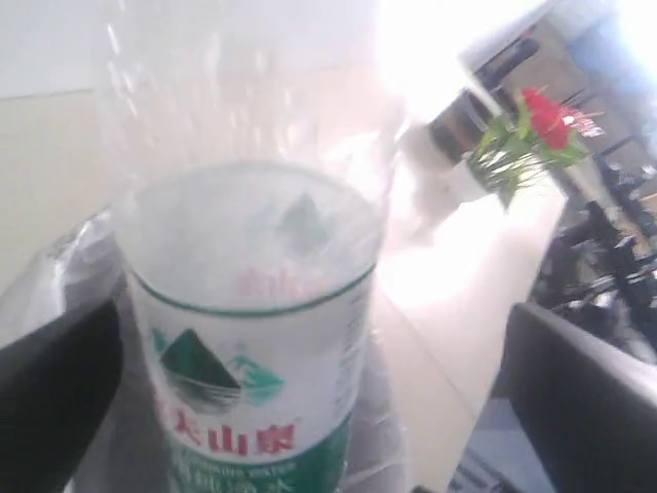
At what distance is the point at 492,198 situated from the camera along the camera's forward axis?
1241 millimetres

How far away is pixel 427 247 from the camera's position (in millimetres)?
946

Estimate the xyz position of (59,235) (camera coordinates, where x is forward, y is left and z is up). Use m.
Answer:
(0.509, 0.267, -0.012)

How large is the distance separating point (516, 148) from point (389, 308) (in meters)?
0.670

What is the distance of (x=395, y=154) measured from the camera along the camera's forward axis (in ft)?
3.379

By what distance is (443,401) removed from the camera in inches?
29.68

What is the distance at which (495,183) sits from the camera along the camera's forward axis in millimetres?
1199

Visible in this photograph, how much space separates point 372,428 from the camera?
331 mm

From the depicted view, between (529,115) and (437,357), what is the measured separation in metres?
0.756

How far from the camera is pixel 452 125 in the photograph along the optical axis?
1195mm

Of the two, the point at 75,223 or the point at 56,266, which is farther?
the point at 75,223

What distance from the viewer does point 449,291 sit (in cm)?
91.7

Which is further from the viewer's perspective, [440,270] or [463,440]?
[440,270]

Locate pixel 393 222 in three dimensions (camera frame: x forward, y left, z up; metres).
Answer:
(0.912, -0.121, 0.002)

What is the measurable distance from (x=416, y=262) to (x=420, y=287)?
50 millimetres

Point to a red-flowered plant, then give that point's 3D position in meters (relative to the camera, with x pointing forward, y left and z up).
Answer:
[524,135], at (1.256, -0.488, 0.219)

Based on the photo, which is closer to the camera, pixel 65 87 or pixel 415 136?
pixel 65 87

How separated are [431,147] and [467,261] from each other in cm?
29.2
